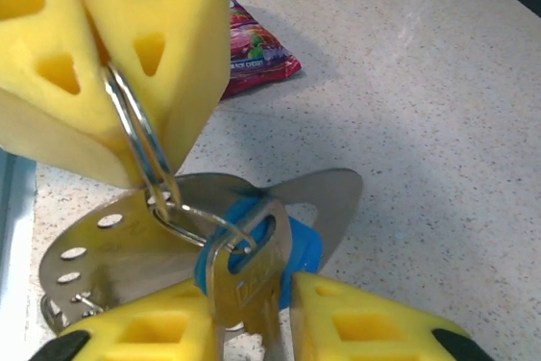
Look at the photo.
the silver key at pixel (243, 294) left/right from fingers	left 0.3 cm
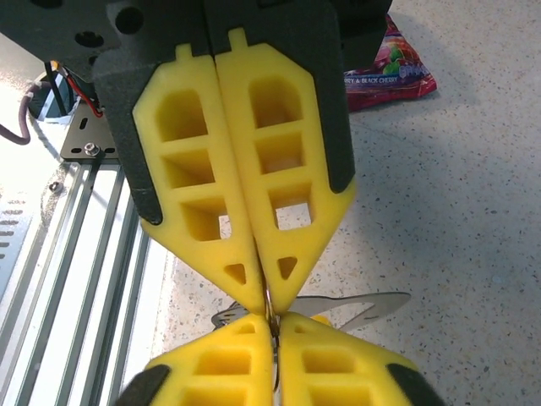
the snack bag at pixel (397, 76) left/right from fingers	right 12.9 cm
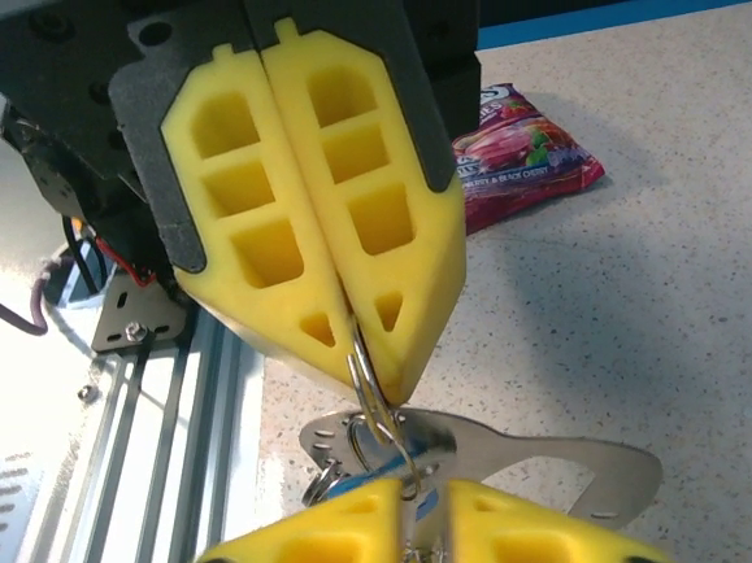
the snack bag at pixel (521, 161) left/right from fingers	right 7.6 cm
